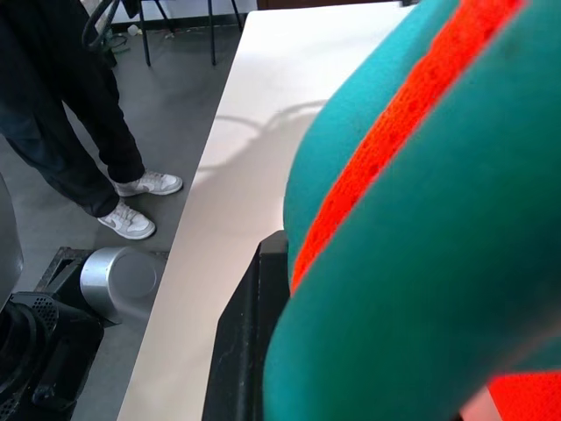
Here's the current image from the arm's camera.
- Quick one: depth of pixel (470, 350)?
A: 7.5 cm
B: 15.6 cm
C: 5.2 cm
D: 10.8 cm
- C
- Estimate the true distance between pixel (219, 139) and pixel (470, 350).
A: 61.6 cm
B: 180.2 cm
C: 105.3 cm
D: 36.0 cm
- D
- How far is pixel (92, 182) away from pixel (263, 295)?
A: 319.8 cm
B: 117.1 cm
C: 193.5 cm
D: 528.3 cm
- B
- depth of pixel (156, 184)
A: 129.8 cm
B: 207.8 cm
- A
